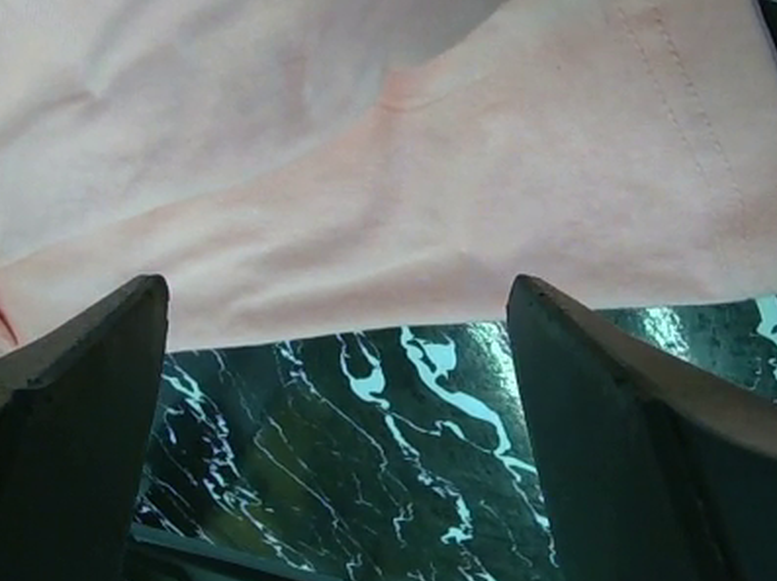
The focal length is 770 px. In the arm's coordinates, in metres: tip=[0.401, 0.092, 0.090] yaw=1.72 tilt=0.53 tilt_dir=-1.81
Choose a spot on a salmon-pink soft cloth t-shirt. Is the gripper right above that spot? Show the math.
Salmon-pink soft cloth t-shirt: pixel (300, 16)
Where the gripper would land: (473, 108)
Offset right in the image ≈ -0.049 m
Offset up in the image ≈ 0.016 m
Image right, in the arm's axes = (cos(yaw), sin(yaw)) = (cos(1.72), sin(1.72)) = (-0.149, 0.989)
Image up, in the arm's axes = (-sin(yaw), cos(yaw)) = (-0.989, -0.149)
Move = offset right × image right + offset up × image up = -0.049 × (-0.149, 0.989) + 0.016 × (-0.989, -0.149) = (-0.009, -0.051) m
Target = tip + move = (0.401, 0.092) + (-0.009, -0.051) = (0.392, 0.041) m
Distance to move = √((-0.009)² + (-0.051)²) = 0.052 m
Lined up (within 0.02 m)? 0.052 ≥ 0.02, so no
